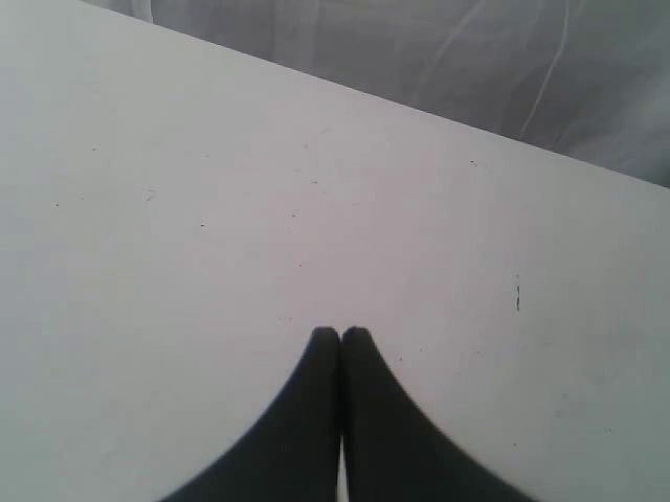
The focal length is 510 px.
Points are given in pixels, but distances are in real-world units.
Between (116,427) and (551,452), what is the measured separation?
0.276 m

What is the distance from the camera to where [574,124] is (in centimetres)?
67.3

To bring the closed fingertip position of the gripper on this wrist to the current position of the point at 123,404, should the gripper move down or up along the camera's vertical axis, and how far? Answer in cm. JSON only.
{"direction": "down", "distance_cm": 7.5}

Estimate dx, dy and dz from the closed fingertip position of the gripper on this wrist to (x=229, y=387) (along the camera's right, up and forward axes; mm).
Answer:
(-69, -72, 216)

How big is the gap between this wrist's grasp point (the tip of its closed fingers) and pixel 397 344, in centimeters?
27.6

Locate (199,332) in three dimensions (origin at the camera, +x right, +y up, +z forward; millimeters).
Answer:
(-94, -73, 363)

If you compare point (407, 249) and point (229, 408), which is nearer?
point (229, 408)

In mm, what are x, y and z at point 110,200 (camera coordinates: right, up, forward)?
(-191, 24, 444)

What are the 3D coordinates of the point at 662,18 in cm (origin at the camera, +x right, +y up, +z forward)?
(35.7, 22.8, 56.5)

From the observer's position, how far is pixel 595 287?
0.475 meters

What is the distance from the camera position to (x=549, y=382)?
38.8cm

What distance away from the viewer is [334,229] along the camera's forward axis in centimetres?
46.8

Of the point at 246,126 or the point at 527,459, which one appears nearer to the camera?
the point at 527,459

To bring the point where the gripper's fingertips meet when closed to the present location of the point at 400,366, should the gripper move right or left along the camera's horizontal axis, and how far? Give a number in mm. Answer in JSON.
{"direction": "right", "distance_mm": 46}

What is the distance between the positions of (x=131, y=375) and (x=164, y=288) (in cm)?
7.4

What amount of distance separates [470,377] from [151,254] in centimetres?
26.0

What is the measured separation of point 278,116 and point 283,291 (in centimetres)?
26.1

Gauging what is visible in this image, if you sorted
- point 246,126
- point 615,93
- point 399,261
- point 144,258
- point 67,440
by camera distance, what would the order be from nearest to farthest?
point 67,440 < point 144,258 < point 399,261 < point 246,126 < point 615,93

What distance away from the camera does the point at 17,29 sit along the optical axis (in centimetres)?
63.3

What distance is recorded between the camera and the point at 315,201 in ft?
1.616

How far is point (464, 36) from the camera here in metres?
0.649

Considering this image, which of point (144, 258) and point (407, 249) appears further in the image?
point (407, 249)

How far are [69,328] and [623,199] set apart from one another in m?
0.575

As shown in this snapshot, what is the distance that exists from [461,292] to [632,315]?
6.13 inches

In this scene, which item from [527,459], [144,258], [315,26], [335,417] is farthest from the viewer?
[315,26]

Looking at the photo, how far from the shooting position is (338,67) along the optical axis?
2.406 feet

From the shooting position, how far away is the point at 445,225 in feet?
1.648
